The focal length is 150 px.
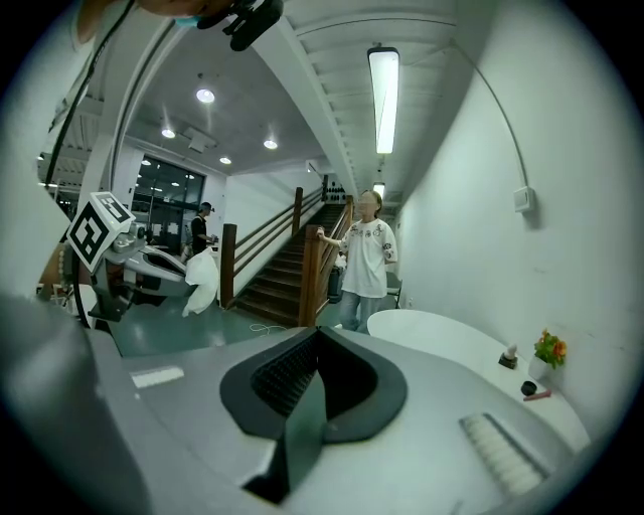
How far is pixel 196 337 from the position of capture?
1.264 metres

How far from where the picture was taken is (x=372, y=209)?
1.166 meters

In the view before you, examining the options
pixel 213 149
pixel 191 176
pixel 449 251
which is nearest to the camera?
pixel 449 251

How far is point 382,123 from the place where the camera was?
3.288ft

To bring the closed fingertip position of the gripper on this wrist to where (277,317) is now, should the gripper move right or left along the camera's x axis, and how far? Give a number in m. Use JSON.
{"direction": "left", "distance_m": 0.553}

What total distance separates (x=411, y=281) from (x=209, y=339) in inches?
104.79

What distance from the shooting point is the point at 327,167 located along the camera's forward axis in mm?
5442

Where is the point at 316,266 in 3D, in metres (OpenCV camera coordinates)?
(-0.046, 0.122, 1.510)

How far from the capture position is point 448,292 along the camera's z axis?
3.107 feet

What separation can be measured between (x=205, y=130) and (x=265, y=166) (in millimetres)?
2731

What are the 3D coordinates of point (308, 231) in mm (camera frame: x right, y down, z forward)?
(-128, -223, 1518)

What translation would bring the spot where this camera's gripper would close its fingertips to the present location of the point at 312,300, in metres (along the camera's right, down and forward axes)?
(-0.082, 0.425, 1.419)

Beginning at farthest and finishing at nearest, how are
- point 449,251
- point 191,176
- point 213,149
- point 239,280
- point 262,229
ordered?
point 191,176, point 213,149, point 262,229, point 239,280, point 449,251

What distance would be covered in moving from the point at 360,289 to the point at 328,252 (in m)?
0.932

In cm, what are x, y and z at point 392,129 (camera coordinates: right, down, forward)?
(63.6, -110.5, 104.8)

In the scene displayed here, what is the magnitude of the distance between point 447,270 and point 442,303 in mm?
273

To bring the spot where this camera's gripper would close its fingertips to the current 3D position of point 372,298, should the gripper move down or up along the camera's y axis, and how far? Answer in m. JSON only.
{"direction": "down", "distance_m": 0.303}

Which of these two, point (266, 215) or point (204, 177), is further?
point (204, 177)

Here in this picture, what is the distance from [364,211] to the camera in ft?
3.866

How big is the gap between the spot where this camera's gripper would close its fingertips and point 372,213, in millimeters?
1221

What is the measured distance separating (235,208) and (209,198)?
19.122ft

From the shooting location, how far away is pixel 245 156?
525.4 cm

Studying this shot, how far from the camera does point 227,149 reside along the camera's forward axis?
466.9 cm

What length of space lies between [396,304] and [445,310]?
1446 mm

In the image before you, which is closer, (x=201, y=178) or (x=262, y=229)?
(x=262, y=229)

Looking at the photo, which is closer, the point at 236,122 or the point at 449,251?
the point at 449,251

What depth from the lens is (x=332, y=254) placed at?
2438 mm
